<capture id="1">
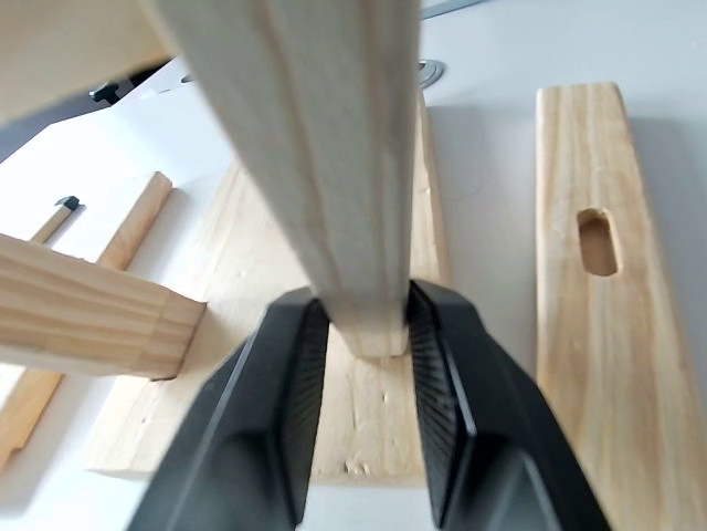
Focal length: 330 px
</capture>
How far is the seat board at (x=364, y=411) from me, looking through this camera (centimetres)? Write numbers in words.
Eleven centimetres

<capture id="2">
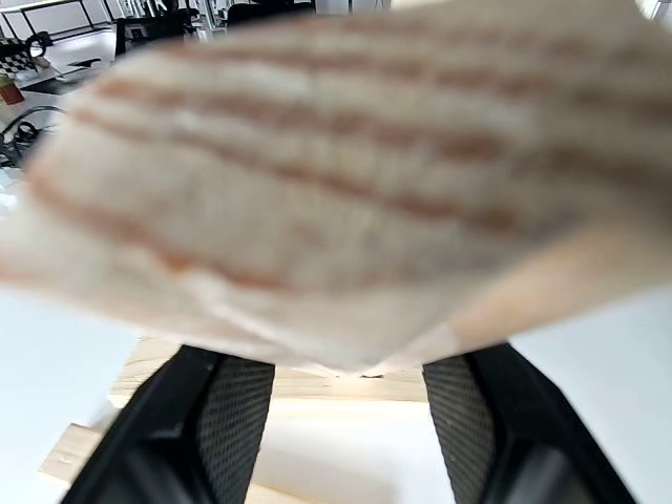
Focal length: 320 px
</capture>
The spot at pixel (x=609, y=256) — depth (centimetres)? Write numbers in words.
Seven centimetres

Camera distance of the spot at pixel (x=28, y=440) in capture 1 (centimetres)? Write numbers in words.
Nineteen centimetres

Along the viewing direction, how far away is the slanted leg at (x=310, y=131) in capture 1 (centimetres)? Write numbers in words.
Five centimetres

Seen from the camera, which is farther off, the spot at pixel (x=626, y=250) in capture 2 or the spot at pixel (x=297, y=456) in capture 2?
The spot at pixel (x=297, y=456) in capture 2

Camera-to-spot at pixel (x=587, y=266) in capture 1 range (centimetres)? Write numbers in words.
Thirteen centimetres

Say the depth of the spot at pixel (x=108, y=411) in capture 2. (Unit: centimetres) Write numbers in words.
Twenty-five centimetres

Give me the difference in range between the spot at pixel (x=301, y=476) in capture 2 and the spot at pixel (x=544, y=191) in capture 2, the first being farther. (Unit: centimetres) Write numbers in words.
Fifteen centimetres

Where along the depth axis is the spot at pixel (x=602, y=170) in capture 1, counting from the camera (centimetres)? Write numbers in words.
Fifteen centimetres

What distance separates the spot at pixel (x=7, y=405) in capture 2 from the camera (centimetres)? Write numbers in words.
Twenty-six centimetres

